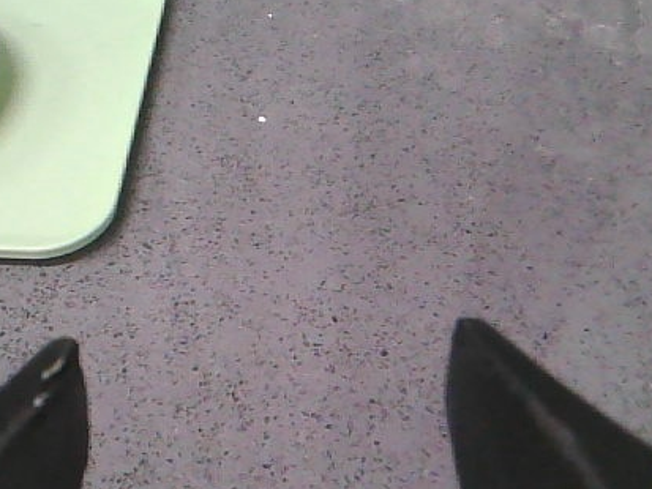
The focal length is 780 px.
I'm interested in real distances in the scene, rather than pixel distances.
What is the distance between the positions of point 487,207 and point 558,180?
0.047 m

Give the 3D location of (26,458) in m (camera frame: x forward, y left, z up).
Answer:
(0.086, 0.033, -0.024)

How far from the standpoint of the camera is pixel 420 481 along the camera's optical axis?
0.314 meters

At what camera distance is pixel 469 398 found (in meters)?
0.108

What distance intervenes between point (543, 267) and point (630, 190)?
81 millimetres

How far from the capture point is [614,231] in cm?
40.9

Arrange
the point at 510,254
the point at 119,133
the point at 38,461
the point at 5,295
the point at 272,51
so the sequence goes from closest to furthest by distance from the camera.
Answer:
the point at 38,461, the point at 5,295, the point at 510,254, the point at 119,133, the point at 272,51

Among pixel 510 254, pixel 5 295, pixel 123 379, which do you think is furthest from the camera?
pixel 510 254

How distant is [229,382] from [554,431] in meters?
0.258

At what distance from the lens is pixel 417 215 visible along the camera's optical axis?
406 mm

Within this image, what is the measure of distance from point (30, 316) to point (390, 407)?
163 mm

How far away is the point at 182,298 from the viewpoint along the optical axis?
0.359 meters

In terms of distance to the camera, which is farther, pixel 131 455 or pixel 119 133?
pixel 119 133

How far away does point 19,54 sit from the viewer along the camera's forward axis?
0.471 m

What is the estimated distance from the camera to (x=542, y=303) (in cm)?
37.5

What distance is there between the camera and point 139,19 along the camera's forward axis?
503mm

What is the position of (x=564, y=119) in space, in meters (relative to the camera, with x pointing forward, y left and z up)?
(0.466, -0.139, 0.074)

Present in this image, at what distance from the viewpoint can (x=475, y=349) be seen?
106mm

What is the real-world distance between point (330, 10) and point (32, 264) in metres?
0.277

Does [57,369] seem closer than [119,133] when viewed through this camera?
Yes

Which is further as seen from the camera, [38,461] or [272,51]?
[272,51]

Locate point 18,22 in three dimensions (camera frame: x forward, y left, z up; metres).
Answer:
(0.492, 0.204, 0.146)

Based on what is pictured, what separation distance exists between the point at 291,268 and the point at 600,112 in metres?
0.222
